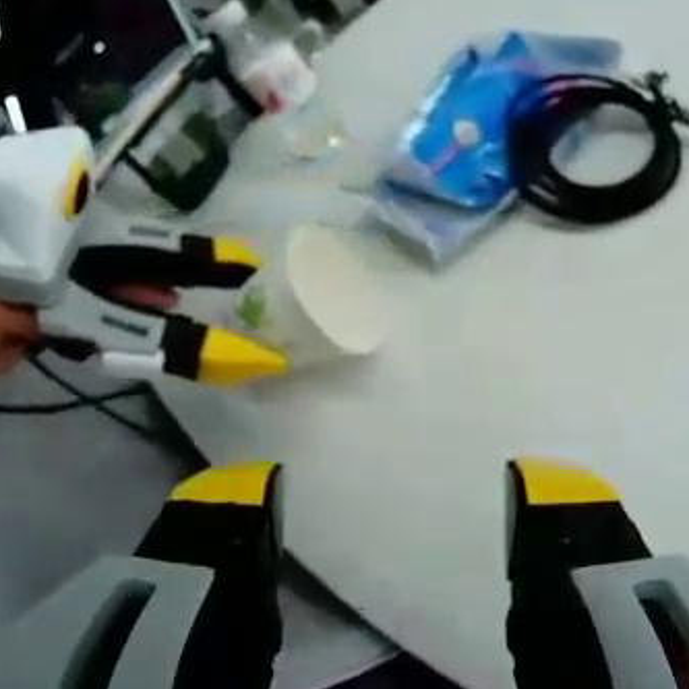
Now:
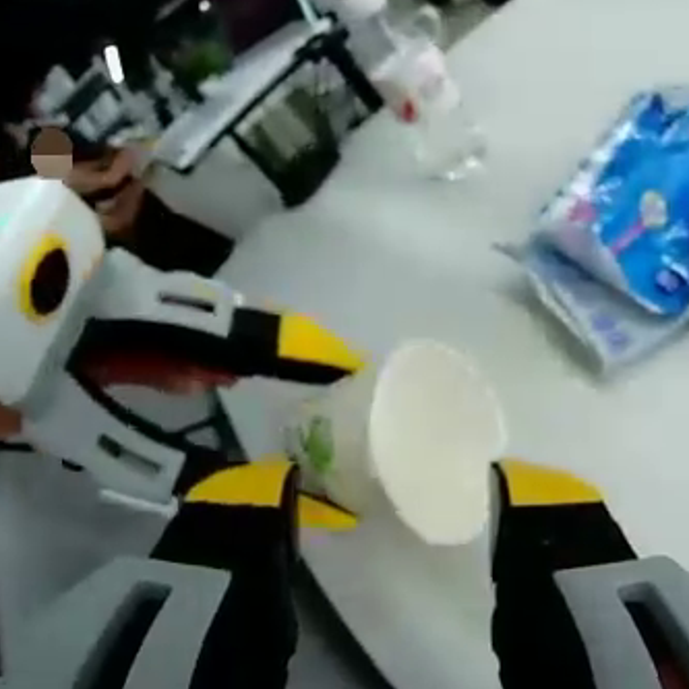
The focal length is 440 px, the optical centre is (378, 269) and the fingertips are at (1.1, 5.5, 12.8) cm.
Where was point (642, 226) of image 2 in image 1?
[458, 146]
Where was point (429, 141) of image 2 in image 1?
[296, 127]
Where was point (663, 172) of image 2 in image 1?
[471, 103]
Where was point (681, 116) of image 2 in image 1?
[485, 58]
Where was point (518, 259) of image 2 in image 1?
[362, 194]
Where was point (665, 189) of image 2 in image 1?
[476, 116]
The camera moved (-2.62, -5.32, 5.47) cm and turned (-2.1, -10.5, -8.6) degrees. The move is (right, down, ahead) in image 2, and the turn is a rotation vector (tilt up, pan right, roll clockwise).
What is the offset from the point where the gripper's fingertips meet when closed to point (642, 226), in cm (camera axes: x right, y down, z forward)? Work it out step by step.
Match in image 1: (458, 146)
Lens distortion: large, but it has little effect on this depth
Corrected for the turn = (458, 146) rotated by (2.1, 10.5, 8.6) degrees = (567, 142)
Shift in y = 142 − 226 = -84 px
Pixels from centre = 142 − 269 = -127 px
Depth = (focal length × move down − pixels from centre × move ahead) / shift = (440 × (-5.32) − (-127) × 5.47) / (-84) = (-2340.8 − (-694.69)) / (-84) = -1646.11 / (-84) = 19.6 cm
Right of the camera ≈ 13.6 cm
Down from the camera ≈ -2.2 cm
From the fingertips = (right, down, depth) − fingertips = (13.6, -2.2, 19.6) − (1.1, 5.5, 12.8) = (12.5, -7.7, 6.8) cm
Between the fingers? no
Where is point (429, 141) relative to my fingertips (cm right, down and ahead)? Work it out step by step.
Match in image 1: (296, 127)
Lens distortion: too large to triangulate
Estimated depth ≈ 34.0 cm
Right of the camera ≈ 4.0 cm
Down from the camera ≈ -10.3 cm
From the fingertips = (right, down, depth) − fingertips = (4.0, -10.3, 34.0) − (1.1, 5.5, 12.8) = (2.9, -15.8, 21.2) cm
Between the fingers? no
